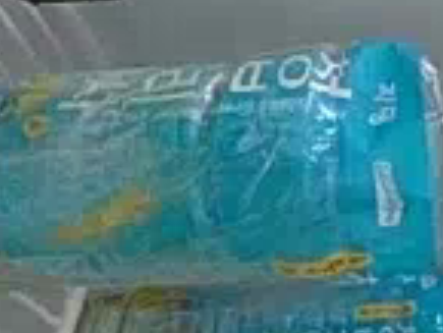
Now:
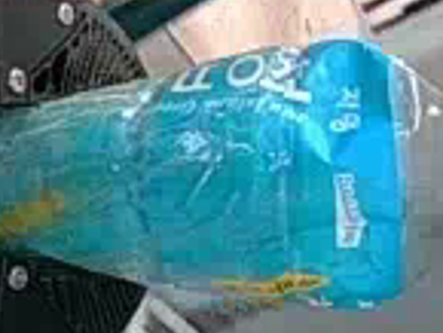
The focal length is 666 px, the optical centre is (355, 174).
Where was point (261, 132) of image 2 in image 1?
moved
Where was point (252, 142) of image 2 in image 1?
moved
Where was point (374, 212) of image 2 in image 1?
moved
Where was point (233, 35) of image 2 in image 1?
out of view
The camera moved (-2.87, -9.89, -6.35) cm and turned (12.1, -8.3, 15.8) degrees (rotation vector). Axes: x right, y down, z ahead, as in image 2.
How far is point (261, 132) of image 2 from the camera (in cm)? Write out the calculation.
Match in image 1: it moved, so can't triangulate
Depth by eye: about 11.2 cm
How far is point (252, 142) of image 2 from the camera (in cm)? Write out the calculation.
Match in image 1: it moved, so can't triangulate
Depth by eye: about 11.1 cm
